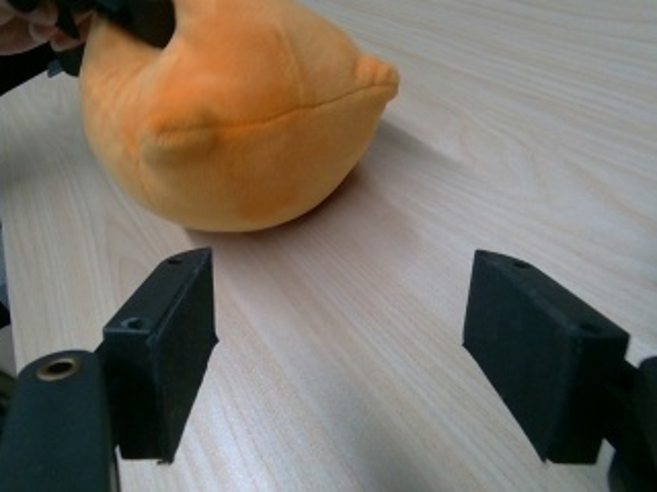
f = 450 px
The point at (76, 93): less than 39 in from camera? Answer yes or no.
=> Yes
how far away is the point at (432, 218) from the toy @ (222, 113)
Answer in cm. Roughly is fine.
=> About 10 cm
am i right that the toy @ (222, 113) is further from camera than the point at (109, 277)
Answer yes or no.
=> No
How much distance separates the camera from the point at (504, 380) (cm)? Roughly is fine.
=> About 9 cm
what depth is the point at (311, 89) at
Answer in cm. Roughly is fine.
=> About 16 cm
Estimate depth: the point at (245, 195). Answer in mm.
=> About 171 mm
